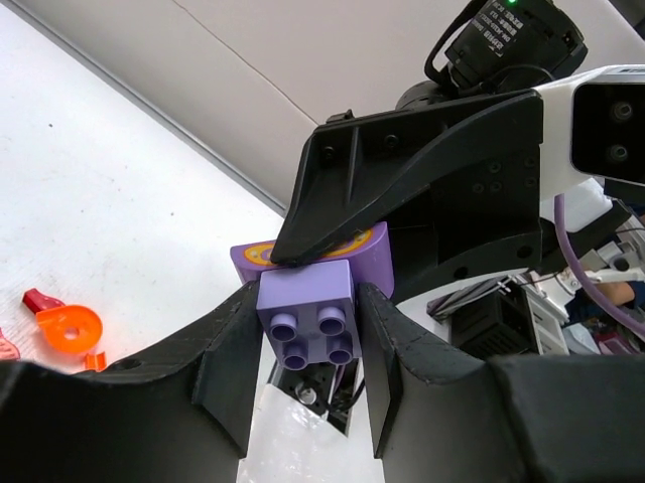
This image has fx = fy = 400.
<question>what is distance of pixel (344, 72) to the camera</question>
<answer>I'd estimate 64.8 cm.</answer>
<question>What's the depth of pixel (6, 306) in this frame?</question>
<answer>35.5 cm or so.</answer>
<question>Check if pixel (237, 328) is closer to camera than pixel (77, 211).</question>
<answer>Yes</answer>
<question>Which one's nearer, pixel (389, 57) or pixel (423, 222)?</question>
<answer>Pixel (423, 222), by the look of it.</answer>
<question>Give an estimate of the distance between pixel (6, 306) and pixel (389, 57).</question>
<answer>About 59.5 cm apart.</answer>
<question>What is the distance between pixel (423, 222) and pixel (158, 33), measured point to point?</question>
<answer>My estimate is 66.6 cm.</answer>
